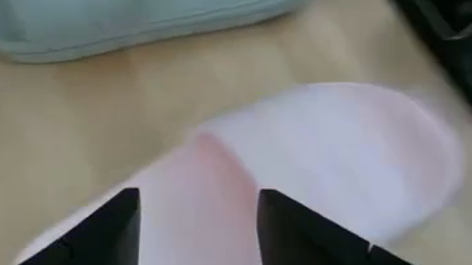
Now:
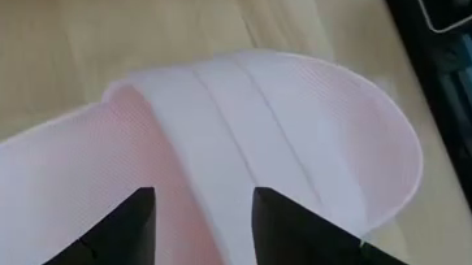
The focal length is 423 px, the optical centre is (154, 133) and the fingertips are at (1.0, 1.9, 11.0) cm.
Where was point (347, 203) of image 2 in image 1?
[396, 199]
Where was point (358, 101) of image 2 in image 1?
[392, 112]
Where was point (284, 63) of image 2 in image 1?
[319, 92]
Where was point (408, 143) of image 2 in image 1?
[443, 139]
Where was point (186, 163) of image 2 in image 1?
[259, 182]
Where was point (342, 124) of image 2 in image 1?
[381, 133]
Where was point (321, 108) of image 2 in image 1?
[361, 123]
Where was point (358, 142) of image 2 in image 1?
[398, 146]
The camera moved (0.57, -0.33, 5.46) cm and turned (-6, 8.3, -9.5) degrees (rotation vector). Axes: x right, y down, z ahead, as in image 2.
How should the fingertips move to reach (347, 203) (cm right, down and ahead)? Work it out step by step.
Same point in image 1: (396, 199)
Lens distortion: small
Without the rotation = (396, 199) rotated by (6, -8.3, 9.5) degrees = (309, 182)
Parallax in x = 309 − 347 = -38 px
Pixels from centre = 309 − 154 = 155 px
Depth = (focal length × move right − pixels from centre × move ahead) ÷ parallax = (423 × 0.57 − 155 × 5.46) ÷ (-38) = (241.11 − 846.3) ÷ (-38) = -605.19 ÷ (-38) = 15.9 cm
Right of the camera = (x − centre x) × depth ÷ focal length = (347 − 154) × 15.9 ÷ 423 = 7.3 cm
Down from the camera = (y − centre y) × depth ÷ focal length = (203 − 133) × 15.9 ÷ 423 = 2.6 cm
From the fingertips = (right, down, depth) − fingertips = (7.3, 2.6, 15.9) − (1.0, 1.9, 11.0) = (6.3, 0.7, 4.9) cm
Between the fingers? no
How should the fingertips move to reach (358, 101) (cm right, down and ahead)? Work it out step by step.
Same point in image 1: (392, 112)
Lens distortion: small
Without the rotation = (392, 112) rotated by (6, -8.3, 9.5) degrees = (322, 103)
Parallax in x = 322 − 358 = -36 px
Pixels from centre = 322 − 154 = 168 px
Depth = (focal length × move right − pixels from centre × move ahead) ÷ parallax = (423 × 0.57 − 168 × 5.46) ÷ (-36) = (241.11 − 917.28) ÷ (-36) = -676.17 ÷ (-36) = 18.8 cm
Right of the camera = (x − centre x) × depth ÷ focal length = (358 − 154) × 18.8 ÷ 423 = 9.1 cm
Down from the camera = (y − centre y) × depth ÷ focal length = (101 − 133) × 18.8 ÷ 423 = -1.4 cm
From the fingertips = (right, down, depth) − fingertips = (9.1, -1.4, 18.8) − (1.0, 1.9, 11.0) = (8.1, -3.3, 7.8) cm
Between the fingers? no
